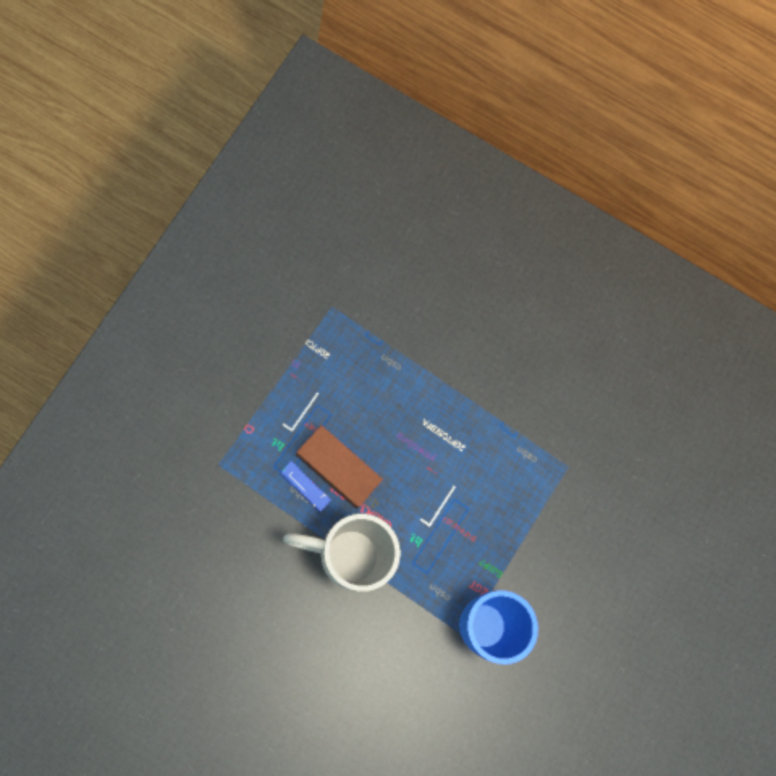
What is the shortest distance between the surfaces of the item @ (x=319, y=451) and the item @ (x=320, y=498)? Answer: 0.010 m
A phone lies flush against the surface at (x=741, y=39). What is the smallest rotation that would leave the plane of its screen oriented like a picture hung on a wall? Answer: 0 degrees
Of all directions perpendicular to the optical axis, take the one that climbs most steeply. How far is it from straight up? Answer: 74 degrees
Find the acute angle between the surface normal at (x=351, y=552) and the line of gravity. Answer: 0 degrees
